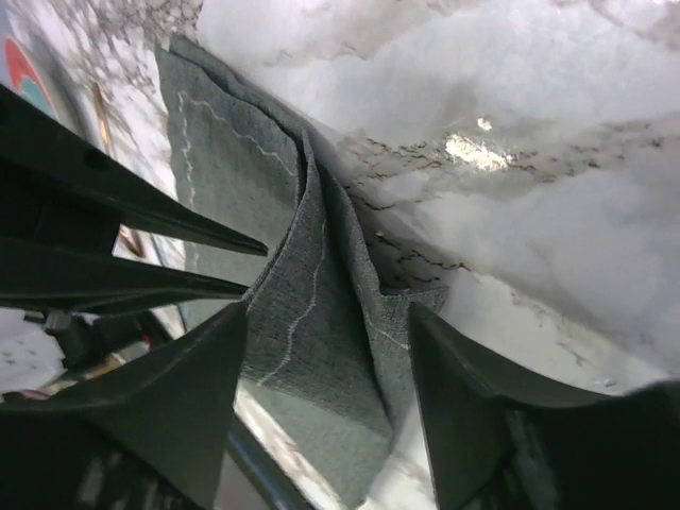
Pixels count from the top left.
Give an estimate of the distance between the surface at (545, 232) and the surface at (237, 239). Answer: 5.0 in
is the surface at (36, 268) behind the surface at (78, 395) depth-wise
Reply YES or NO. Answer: YES
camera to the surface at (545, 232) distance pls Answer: 5.4 in
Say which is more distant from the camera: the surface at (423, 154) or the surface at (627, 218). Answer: the surface at (423, 154)
